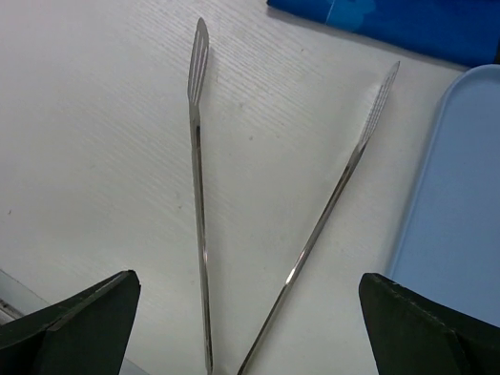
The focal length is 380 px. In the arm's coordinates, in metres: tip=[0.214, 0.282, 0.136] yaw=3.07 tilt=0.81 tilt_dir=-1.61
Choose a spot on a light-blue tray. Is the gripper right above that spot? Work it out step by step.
Light-blue tray: at (467, 248)
Where the gripper would land: (255, 248)
Offset right in the image ≈ 0.154 m
Offset up in the image ≈ -0.001 m
Image right, in the arm's axes = (cos(yaw), sin(yaw)) = (cos(3.07), sin(3.07)) = (-0.997, 0.072)
Image up, in the arm's axes = (-sin(yaw), cos(yaw)) = (-0.072, -0.997)
Move = offset right * image right + offset up * image up = 0.154 * (-0.997, 0.072) + (-0.001) * (-0.072, -0.997) = (-0.153, 0.012) m
Goal = tip + move = (0.214, 0.282) + (-0.153, 0.012) = (0.061, 0.294) m
Length of the move = sqrt((-0.153)^2 + 0.012^2) = 0.153 m
Lined up (within 0.02 m)? 0.153 >= 0.02, so no
